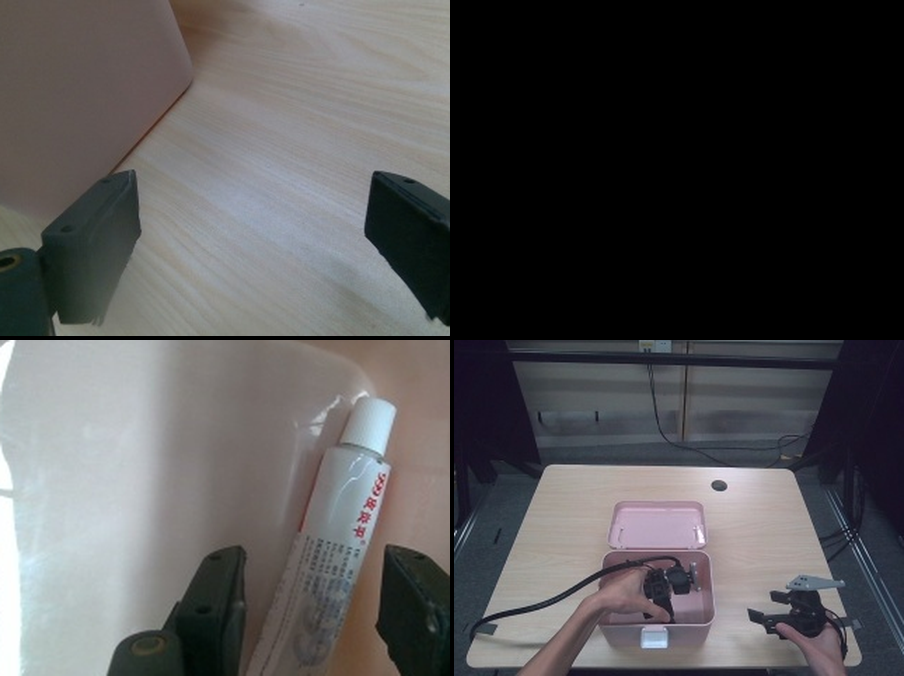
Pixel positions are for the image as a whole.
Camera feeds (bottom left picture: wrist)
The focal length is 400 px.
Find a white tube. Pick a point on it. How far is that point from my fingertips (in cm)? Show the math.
Where the fingertips would meet: at (309, 579), depth ≈ 11.4 cm
White tube: at (326, 572), depth ≈ 13.0 cm
Forward = object depth − fingertip depth = 13.0 − 11.4 = 1.6 cm
Right of the fingertips ≈ 0.7 cm
Down from the fingertips ≈ -0.1 cm
Straight-line distance = √(forward² + right² + down²) = √(1.6² + 0.7² + (-0.1)²) = 1.7 cm
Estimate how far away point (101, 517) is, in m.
0.121
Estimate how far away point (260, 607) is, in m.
0.143
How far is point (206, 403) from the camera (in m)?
0.126
